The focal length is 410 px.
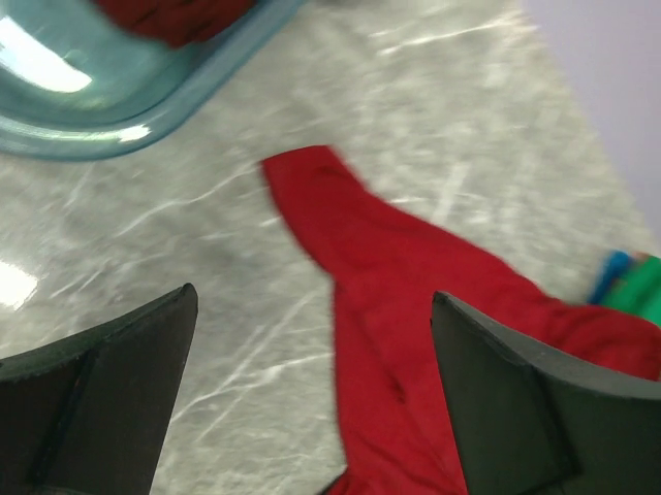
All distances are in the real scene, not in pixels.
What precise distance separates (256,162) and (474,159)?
238 mm

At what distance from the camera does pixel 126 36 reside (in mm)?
250

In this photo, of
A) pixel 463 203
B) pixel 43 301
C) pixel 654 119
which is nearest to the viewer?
pixel 43 301

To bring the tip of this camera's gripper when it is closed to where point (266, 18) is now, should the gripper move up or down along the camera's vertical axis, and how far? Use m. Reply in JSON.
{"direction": "up", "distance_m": 0.142}

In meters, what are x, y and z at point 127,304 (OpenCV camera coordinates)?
(-0.142, 0.039, 0.284)

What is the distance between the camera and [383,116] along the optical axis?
1.171 ft

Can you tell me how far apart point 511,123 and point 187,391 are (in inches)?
16.50

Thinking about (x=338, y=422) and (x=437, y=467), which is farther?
(x=437, y=467)

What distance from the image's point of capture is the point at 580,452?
0.200 ft

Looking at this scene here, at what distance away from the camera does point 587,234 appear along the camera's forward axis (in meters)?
0.56

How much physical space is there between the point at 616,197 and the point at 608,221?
0.116 feet

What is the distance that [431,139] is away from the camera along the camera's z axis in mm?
389

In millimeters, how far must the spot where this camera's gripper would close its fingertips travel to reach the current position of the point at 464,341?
58

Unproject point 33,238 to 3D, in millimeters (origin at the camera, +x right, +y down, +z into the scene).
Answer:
(-184, -7, 249)

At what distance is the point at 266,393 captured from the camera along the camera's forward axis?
0.35 meters

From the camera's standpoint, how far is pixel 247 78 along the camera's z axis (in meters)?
0.29

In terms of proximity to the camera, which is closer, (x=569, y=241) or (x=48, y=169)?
(x=48, y=169)

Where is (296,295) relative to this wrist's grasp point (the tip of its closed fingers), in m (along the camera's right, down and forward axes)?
(-0.022, 0.021, 0.200)

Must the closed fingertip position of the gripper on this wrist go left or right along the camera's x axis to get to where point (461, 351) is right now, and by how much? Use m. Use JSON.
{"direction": "right", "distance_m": 0.044}

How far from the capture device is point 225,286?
0.32 m

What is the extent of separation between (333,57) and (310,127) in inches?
2.32

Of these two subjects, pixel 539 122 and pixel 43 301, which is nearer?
pixel 43 301

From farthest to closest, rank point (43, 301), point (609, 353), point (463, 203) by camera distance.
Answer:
1. point (609, 353)
2. point (463, 203)
3. point (43, 301)

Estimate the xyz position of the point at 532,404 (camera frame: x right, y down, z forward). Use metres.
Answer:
(0.038, 0.029, 0.075)

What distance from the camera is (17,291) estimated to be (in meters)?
0.25

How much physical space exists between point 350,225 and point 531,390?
0.29 metres

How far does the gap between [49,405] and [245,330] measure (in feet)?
0.87
